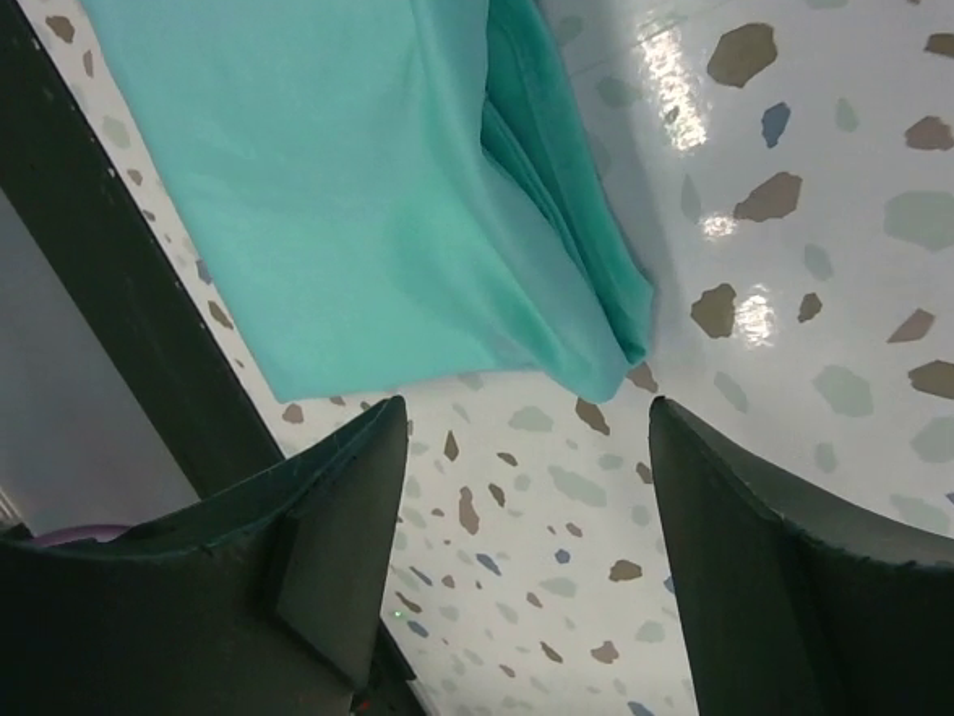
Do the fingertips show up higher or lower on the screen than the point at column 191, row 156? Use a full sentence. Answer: The fingertips are lower in the shot.
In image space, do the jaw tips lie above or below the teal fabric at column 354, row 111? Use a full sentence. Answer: In the photo, the jaw tips are below the teal fabric at column 354, row 111.
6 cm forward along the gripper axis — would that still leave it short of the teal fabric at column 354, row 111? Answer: yes
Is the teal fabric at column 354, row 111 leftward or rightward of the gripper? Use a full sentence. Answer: With the gripper as reference, the teal fabric at column 354, row 111 sits to the left.
